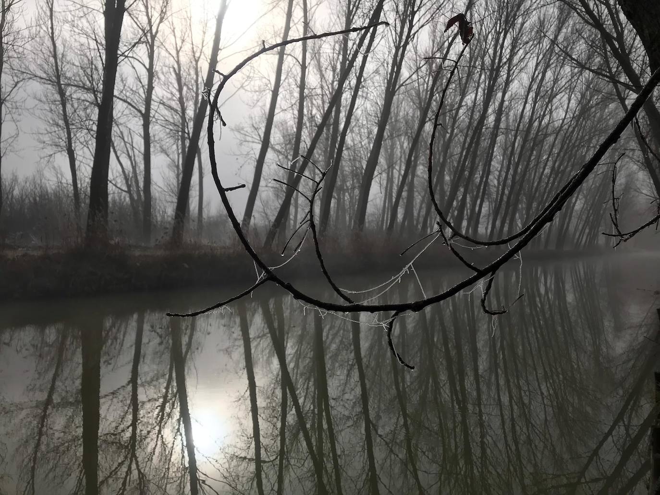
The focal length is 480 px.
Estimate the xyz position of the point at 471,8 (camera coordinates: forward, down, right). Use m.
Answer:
(12.94, -6.42, 3.80)

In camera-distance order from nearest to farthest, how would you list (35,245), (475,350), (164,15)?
(475,350) → (35,245) → (164,15)

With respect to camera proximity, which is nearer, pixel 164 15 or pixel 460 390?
pixel 460 390

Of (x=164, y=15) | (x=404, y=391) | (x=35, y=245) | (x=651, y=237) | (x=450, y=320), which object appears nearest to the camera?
(x=404, y=391)

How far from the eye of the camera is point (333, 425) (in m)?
3.44

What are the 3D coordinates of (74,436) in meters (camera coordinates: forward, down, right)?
(3.15, 1.23, -1.67)

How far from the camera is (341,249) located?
42.6 feet

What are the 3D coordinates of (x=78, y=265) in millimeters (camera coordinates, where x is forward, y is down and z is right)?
(8336, 308, -4357)

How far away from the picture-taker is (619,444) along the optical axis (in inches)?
124

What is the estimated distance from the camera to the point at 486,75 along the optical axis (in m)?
16.6

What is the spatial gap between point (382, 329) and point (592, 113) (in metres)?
19.2

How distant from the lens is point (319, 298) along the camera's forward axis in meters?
8.17

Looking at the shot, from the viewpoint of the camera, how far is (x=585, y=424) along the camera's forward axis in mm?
3484

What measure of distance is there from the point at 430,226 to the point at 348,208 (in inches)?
261

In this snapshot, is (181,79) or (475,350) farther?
(181,79)

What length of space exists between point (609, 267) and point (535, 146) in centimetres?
616

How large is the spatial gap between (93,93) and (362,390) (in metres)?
9.74

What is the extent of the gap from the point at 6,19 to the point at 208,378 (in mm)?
13143

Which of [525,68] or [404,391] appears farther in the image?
[525,68]

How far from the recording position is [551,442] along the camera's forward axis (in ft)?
10.5

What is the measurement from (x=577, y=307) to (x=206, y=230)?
52.8ft

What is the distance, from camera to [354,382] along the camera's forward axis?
14.3ft

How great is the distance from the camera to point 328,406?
379 cm
